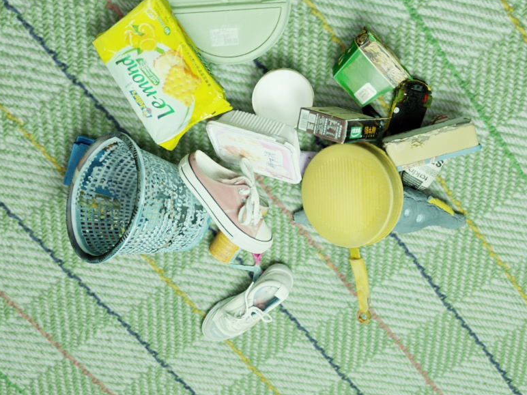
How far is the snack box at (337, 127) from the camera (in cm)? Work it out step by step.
Opposite edges: (299, 116), (380, 134)
True size ~ 14.8 cm
Size in pixels = sqrt((380 - 299)**2 + (134 - 116)**2) = 83 px
Focal length ~ 630 px
Depth = focal length * true size / size in pixels = 630 * 14.8 / 83 = 112.3 cm
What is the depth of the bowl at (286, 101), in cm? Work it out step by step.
Opposite edges: (254, 86), (312, 105)
True size ~ 11.3 cm
Size in pixels = sqrt((312 - 254)**2 + (105 - 86)**2) = 61 px
Depth = focal length * true size / size in pixels = 630 * 11.3 / 61 = 116.7 cm
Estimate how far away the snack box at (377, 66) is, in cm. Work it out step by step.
Opposite edges: (362, 28), (410, 79)
True size ~ 12.6 cm
Size in pixels = sqrt((410 - 362)**2 + (79 - 28)**2) = 70 px
Depth = focal length * true size / size in pixels = 630 * 12.6 / 70 = 113.4 cm
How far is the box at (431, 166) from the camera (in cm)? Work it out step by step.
Opposite edges: (448, 115), (408, 185)
True size ~ 15.7 cm
Size in pixels = sqrt((448 - 408)**2 + (185 - 115)**2) = 81 px
Depth = focal length * true size / size in pixels = 630 * 15.7 / 81 = 122.1 cm
